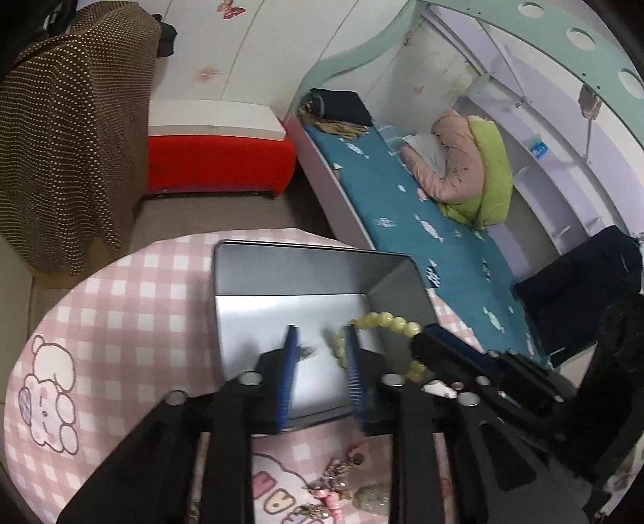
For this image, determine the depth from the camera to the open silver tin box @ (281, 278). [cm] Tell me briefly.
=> The depth is 17cm.
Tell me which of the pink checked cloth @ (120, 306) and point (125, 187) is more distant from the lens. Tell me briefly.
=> Point (125, 187), I'd say.
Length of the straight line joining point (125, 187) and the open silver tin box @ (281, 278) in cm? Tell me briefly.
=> The distance is about 70cm.
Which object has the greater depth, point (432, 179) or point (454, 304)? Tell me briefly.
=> Point (432, 179) sits farther back.
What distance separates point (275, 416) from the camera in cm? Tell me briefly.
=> The camera is 7cm from point (275, 416).
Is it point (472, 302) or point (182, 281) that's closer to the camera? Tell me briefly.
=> Pretty sure it's point (182, 281).
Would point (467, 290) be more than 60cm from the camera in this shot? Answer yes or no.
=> yes
